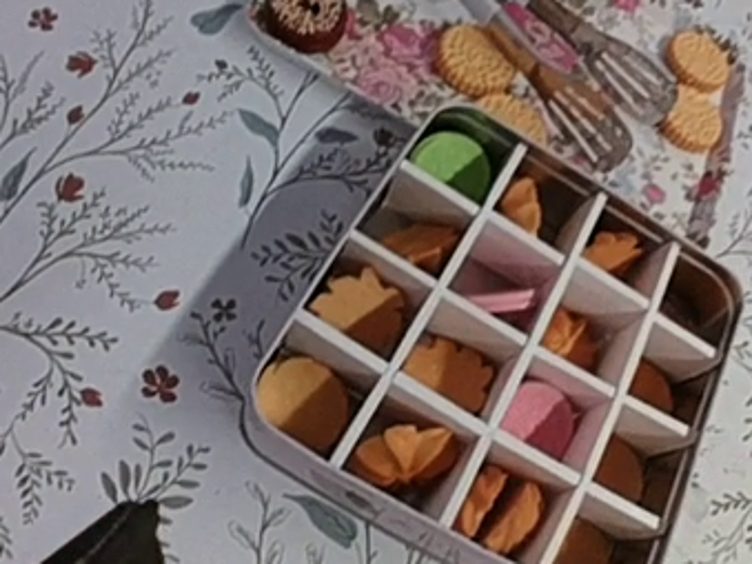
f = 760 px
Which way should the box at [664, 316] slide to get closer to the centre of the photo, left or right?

Left.

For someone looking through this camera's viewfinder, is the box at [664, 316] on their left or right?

Right.

